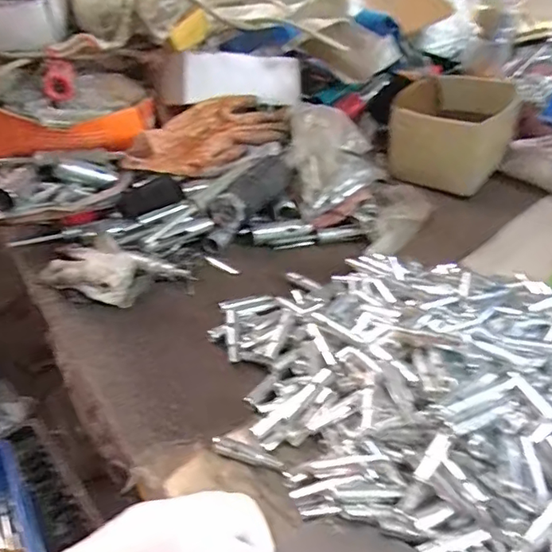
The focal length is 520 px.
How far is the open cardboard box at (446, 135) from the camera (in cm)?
71.6
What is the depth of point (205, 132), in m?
0.613
